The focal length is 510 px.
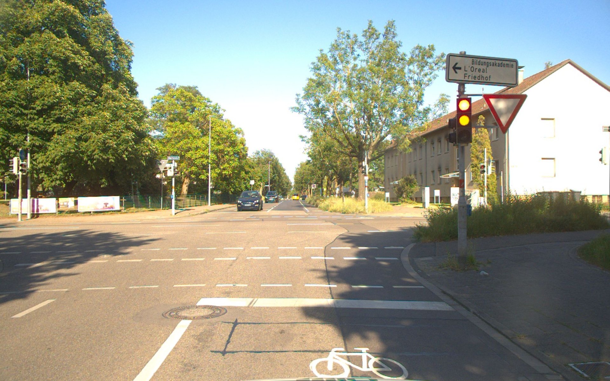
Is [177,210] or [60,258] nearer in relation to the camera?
[60,258]

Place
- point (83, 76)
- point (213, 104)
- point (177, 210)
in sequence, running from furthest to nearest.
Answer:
point (213, 104)
point (177, 210)
point (83, 76)

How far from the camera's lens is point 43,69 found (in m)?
31.5

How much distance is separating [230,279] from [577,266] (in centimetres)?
601

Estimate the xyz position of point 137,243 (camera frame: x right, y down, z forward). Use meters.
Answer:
(-5.05, 1.55, 15.01)

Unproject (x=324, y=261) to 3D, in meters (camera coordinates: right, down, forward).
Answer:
(0.31, 1.47, 10.67)

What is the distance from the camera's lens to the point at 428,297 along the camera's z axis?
24.4 feet

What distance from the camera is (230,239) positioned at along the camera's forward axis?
15.7 meters

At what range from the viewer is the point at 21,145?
29.0m

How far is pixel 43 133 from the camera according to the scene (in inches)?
1201

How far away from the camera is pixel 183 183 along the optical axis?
6698cm

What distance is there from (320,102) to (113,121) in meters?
15.1

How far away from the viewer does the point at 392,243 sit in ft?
45.9

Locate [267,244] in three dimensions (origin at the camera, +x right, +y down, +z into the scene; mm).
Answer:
(-1157, 1477, 13814)

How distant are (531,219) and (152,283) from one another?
1058 cm

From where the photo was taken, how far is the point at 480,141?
3350cm

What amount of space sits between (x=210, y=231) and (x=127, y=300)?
1203 centimetres

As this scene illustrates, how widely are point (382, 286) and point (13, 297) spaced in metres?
5.60

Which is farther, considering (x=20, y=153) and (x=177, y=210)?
(x=177, y=210)

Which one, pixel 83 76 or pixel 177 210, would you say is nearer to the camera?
pixel 83 76

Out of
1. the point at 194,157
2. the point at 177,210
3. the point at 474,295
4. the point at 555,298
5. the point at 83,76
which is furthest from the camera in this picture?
the point at 194,157

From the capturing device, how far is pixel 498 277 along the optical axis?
8.47 m

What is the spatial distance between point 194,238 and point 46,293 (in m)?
8.13
